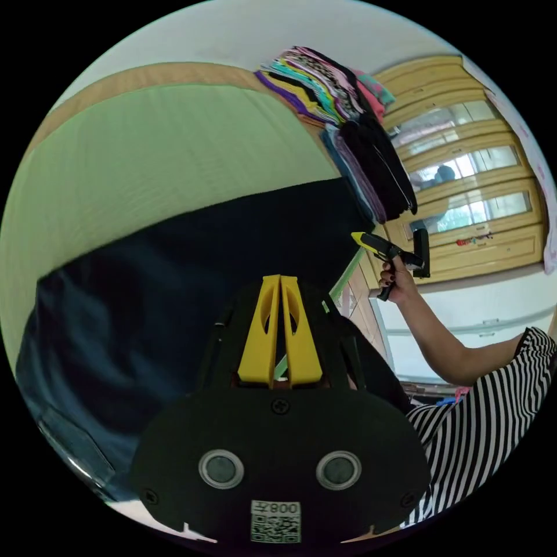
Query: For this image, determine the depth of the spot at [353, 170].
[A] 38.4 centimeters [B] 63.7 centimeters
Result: B
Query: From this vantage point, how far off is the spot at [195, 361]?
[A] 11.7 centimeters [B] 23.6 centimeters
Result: B
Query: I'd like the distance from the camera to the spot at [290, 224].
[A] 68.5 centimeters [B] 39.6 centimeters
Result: B
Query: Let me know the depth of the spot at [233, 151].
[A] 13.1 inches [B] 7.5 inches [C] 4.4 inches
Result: A
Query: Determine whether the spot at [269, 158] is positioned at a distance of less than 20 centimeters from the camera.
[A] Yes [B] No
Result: B
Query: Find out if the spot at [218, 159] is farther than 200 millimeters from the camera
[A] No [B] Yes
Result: B
